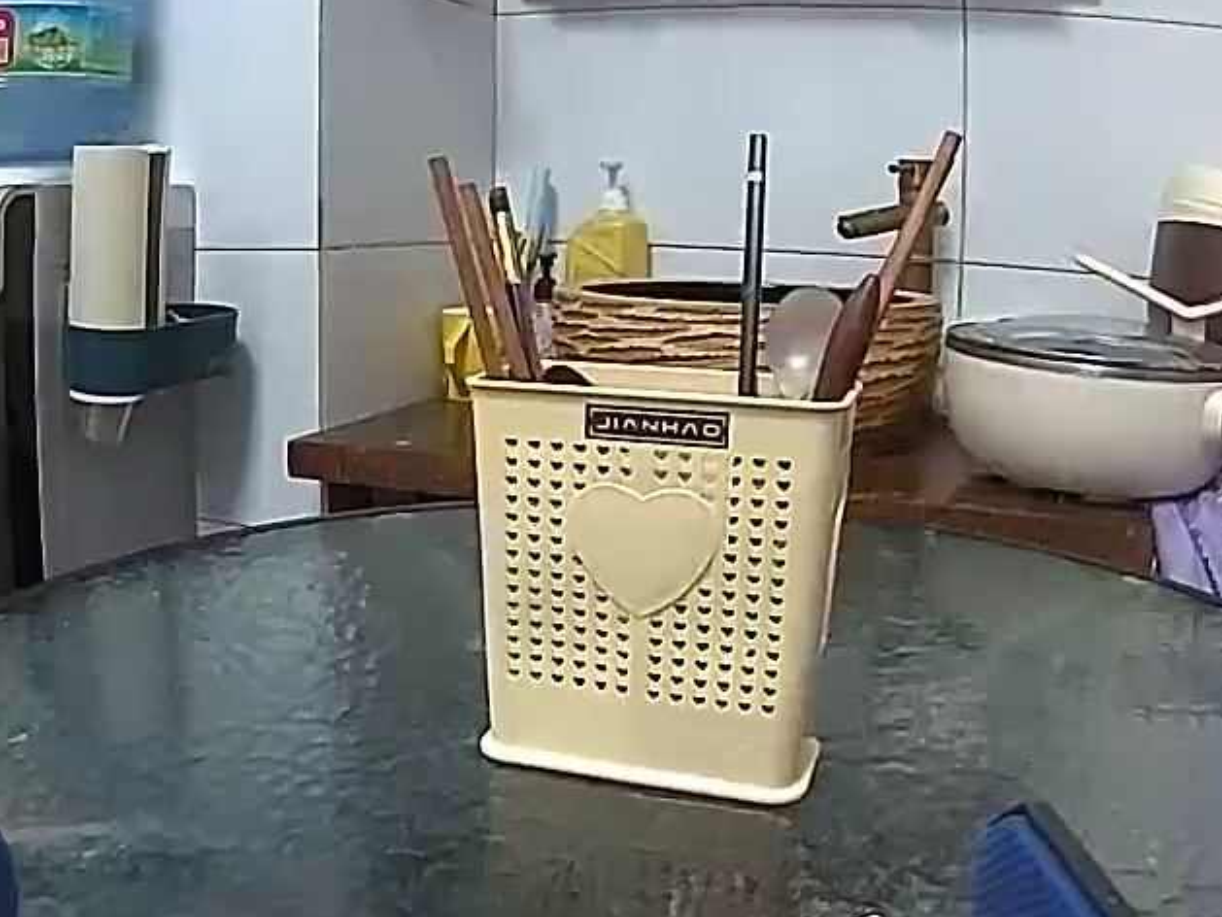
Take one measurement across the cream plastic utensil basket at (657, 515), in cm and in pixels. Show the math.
True span ≈ 13.2 cm
Opposite edges: (483, 559), (828, 597)
Span in the image = √((828 - 483)² + (597 - 559)²) = 347 px
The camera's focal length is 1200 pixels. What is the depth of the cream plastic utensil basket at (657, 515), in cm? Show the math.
Distance = focal length · true span / span in the image = 1200 · 13.2 / 347 = 45.6 cm
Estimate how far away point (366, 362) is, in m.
1.286
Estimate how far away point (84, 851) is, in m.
0.398
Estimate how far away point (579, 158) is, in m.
1.469
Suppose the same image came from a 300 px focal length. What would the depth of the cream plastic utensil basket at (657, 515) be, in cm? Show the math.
Distance = focal length · true span / span in the image = 300 · 13.2 / 347 = 11.4 cm
